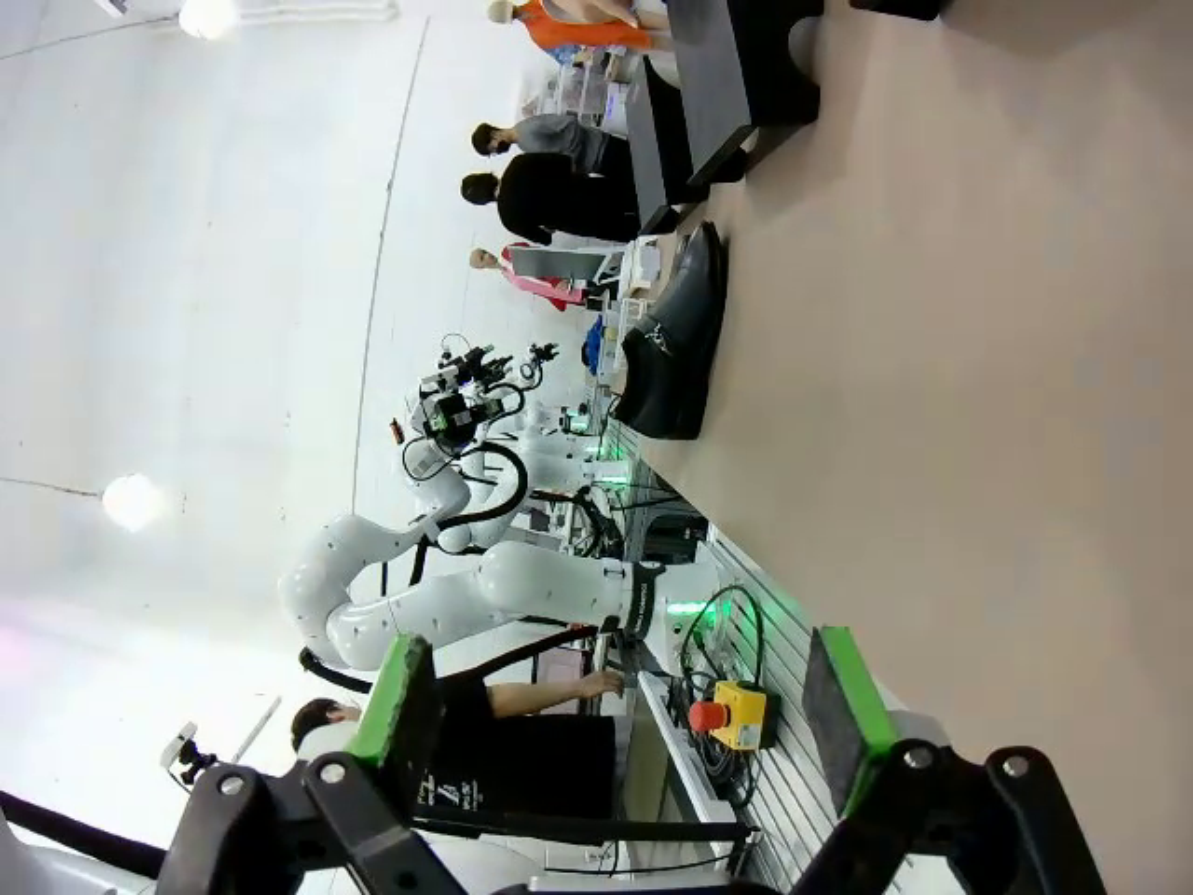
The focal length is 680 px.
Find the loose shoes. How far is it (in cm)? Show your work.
Pixel: (671, 344)
Edge pixels: (652, 438), (691, 233)
Size in the image = sqrt((691 - 652)^2 + (438 - 233)^2) = 209 px
Actual size ≈ 26.1 cm
Depth = focal length * actual size / size in the image = 680 * 26.1 / 209 = 84.9 cm
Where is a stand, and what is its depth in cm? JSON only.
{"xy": [737, 77], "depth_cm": 51.1}
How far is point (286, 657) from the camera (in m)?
3.95
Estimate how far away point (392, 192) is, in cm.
451.1
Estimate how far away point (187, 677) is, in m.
3.51
